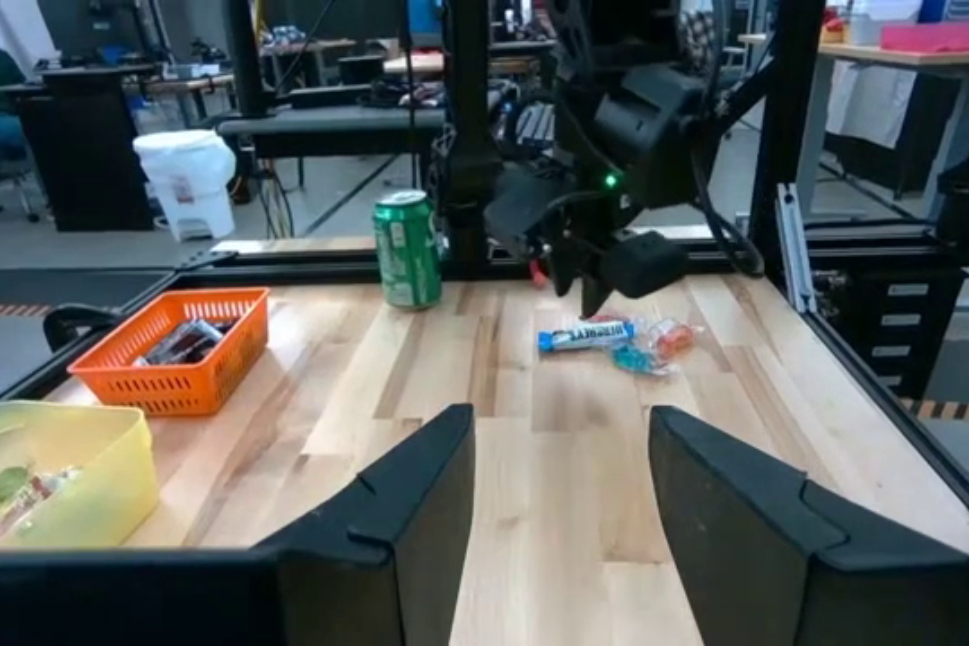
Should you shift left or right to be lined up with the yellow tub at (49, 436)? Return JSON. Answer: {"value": "left"}
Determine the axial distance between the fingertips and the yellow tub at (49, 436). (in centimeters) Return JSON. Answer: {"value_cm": 25.4}
